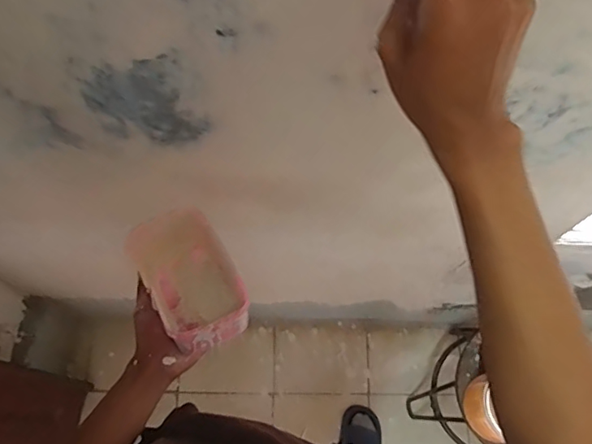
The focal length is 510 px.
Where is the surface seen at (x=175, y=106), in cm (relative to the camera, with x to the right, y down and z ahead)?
(-13.5, -13.0, 57.8)

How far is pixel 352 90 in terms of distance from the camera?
53.8 centimetres

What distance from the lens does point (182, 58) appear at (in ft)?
1.65

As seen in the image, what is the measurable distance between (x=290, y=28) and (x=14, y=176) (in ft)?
1.89

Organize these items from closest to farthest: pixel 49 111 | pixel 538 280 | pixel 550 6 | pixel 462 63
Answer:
pixel 462 63 → pixel 538 280 → pixel 550 6 → pixel 49 111

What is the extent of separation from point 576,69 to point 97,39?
46.1cm

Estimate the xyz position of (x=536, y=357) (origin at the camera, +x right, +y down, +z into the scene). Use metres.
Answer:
(0.148, 0.083, 0.312)

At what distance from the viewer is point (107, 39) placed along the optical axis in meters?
0.48

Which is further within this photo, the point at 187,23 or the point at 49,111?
the point at 49,111

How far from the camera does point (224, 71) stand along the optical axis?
1.712ft

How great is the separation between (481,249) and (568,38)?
257mm

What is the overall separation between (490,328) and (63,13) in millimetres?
434

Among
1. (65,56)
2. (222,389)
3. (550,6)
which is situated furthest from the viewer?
(222,389)

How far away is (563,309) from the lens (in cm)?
30.2

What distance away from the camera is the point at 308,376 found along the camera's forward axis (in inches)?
62.37

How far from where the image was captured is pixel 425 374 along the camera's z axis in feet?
5.10

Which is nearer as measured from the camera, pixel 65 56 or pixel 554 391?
pixel 554 391

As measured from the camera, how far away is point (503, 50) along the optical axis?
0.28 m

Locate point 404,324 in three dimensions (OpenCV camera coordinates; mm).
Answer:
(339, 321, 1582)

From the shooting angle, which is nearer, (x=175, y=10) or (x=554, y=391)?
(x=554, y=391)

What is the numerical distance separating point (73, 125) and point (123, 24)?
0.20m

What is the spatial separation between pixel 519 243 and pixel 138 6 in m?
0.36

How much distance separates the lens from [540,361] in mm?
310
